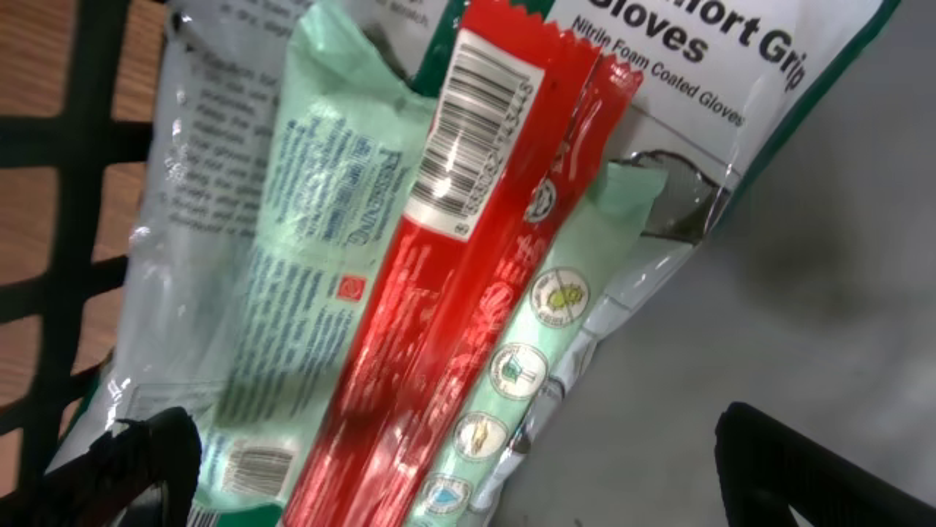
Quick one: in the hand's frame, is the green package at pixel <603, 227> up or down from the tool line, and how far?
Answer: up 0.036m
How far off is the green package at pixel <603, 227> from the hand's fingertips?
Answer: 0.050m
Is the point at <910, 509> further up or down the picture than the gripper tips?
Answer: down
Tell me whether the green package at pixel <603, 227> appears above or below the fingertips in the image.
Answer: above
